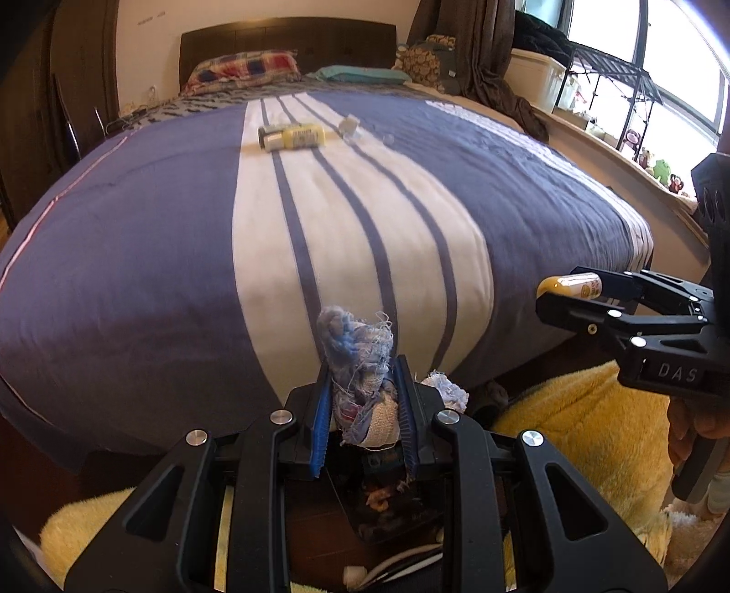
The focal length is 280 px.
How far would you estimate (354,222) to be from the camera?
205 millimetres

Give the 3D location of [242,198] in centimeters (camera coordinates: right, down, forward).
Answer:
(-11.1, -8.6, 22.4)

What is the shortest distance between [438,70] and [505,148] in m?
1.29

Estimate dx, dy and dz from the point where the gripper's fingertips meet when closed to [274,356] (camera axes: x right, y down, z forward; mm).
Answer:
(-64, 9, 54)

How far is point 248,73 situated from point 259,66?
70 millimetres

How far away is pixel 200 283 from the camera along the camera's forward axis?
16.4cm

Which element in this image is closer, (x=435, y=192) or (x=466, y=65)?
(x=435, y=192)

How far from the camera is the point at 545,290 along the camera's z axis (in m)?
0.13

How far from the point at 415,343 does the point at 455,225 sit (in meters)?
0.10

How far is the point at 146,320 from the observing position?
0.487ft

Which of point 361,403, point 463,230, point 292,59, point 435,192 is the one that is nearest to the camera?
point 361,403

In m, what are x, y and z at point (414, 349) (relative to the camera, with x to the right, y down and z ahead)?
(0.041, 0.047, 0.233)

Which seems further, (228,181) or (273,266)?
(228,181)

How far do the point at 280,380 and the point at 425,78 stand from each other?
74.13 inches

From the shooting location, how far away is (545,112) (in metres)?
0.90

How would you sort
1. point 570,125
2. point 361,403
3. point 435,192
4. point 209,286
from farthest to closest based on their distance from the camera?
point 570,125
point 435,192
point 209,286
point 361,403

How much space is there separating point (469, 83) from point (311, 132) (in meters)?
1.47

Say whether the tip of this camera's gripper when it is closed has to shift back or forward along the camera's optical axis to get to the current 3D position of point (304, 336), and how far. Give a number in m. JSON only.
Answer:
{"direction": "forward", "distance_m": 0.055}

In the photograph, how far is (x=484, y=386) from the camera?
587 millimetres

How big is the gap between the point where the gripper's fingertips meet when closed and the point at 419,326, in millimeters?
95

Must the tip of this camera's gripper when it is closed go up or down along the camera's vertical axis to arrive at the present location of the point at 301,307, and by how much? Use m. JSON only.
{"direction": "up", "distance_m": 0.026}

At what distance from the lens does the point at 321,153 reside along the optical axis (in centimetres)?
31.5

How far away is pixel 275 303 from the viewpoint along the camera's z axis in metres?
0.17

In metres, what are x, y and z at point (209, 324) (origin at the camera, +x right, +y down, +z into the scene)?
(-0.103, 0.020, 0.163)

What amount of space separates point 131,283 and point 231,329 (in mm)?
91

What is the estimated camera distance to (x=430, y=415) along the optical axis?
0.08m

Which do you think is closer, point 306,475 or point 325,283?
point 306,475
